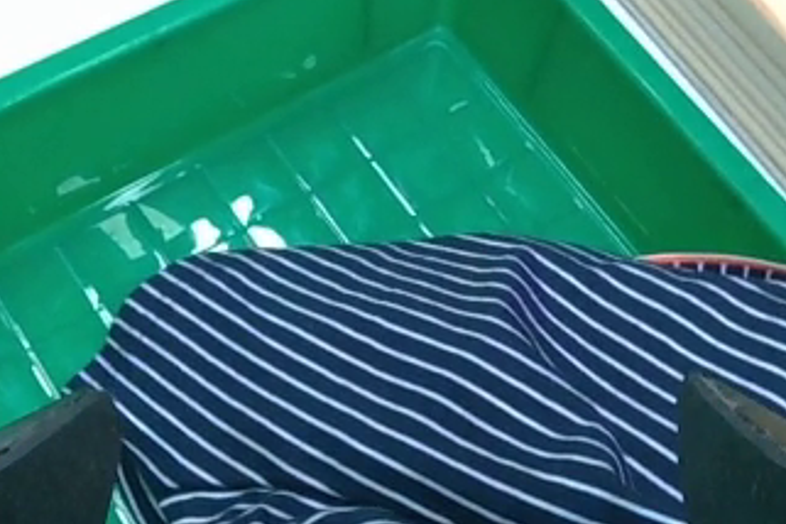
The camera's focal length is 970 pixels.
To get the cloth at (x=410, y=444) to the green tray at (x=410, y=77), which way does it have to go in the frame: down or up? up
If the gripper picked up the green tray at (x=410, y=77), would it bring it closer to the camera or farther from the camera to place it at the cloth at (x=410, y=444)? closer
